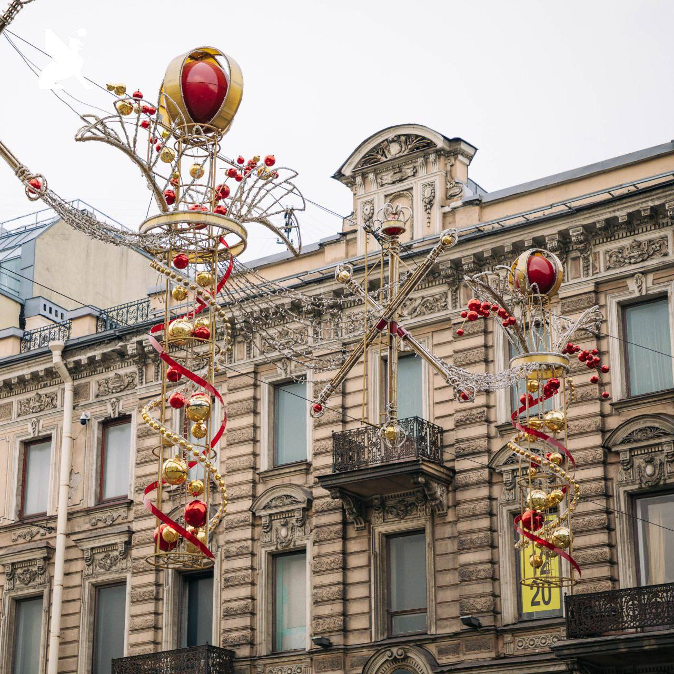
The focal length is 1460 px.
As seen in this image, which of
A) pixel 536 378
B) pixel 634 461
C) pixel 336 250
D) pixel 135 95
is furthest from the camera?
pixel 336 250

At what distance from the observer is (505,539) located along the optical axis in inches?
955

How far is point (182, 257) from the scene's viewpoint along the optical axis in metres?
13.9

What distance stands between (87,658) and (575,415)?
10.9 m

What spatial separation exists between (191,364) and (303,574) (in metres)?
13.4

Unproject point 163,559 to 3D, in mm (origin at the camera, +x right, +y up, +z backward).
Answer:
(-1612, -2067, -13570)

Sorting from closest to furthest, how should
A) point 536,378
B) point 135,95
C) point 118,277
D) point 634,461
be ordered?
point 135,95, point 536,378, point 634,461, point 118,277

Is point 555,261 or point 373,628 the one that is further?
point 373,628

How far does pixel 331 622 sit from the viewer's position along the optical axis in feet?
83.2

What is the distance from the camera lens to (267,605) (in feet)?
87.1

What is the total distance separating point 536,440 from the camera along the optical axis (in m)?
23.8

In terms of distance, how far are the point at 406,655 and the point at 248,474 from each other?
487cm

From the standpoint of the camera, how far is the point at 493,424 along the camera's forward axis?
2505cm

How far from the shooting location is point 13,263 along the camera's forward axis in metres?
39.2

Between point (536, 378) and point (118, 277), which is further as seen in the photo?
point (118, 277)

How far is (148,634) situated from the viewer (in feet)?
90.1

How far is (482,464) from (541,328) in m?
5.74

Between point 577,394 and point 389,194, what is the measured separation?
5.77 metres

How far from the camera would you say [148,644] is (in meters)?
27.4

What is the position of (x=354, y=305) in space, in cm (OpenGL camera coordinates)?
(33, 59, -2706)

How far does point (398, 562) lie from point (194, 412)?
13.0m

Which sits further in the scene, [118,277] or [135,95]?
[118,277]

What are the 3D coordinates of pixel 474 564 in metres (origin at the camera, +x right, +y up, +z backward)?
(2.29, -3.77, -24.25)
